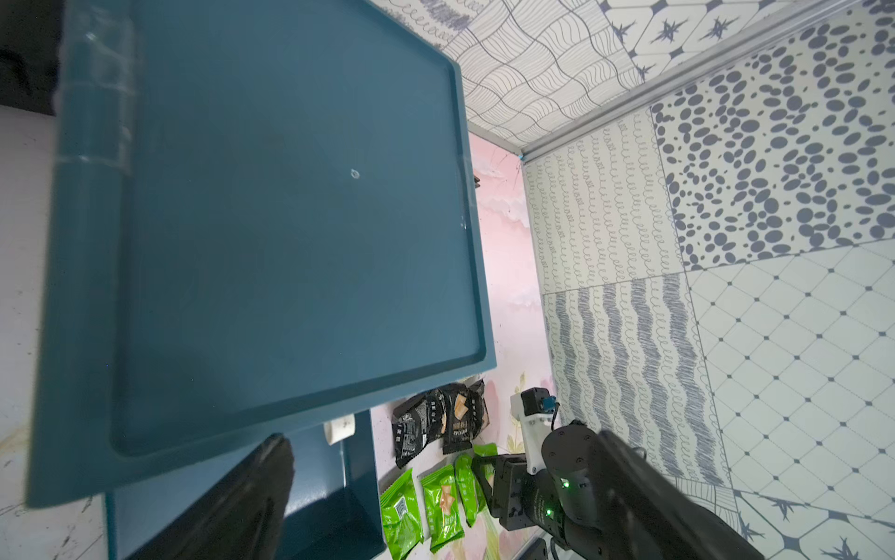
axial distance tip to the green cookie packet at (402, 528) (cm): 13.6
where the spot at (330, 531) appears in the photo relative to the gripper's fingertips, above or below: below
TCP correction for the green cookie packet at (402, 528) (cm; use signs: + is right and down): -4.5, 32.0
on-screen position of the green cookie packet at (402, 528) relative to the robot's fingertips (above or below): below
